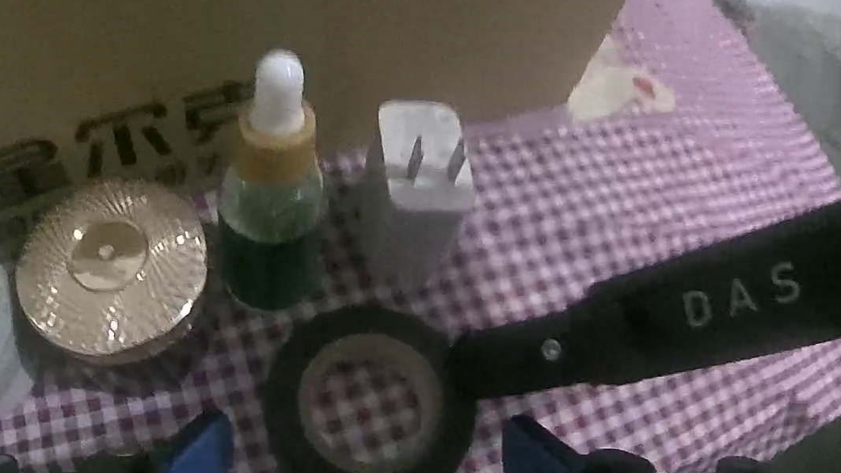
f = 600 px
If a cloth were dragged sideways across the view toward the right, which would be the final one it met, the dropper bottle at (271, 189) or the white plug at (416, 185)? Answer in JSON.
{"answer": "the white plug"}
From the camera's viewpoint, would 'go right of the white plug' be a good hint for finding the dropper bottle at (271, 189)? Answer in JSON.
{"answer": "no"}
